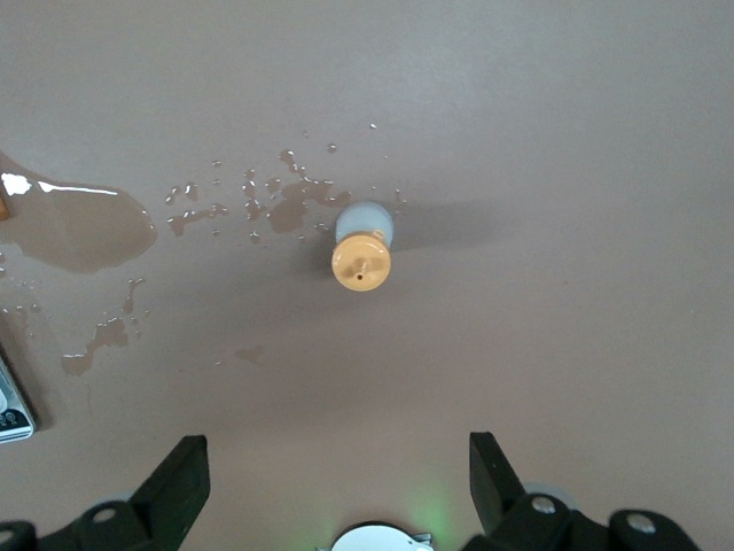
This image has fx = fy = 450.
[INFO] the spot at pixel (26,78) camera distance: 0.505 meters
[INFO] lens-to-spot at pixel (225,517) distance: 0.699 meters
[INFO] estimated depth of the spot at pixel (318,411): 0.637 meters
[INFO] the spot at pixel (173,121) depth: 0.518 meters
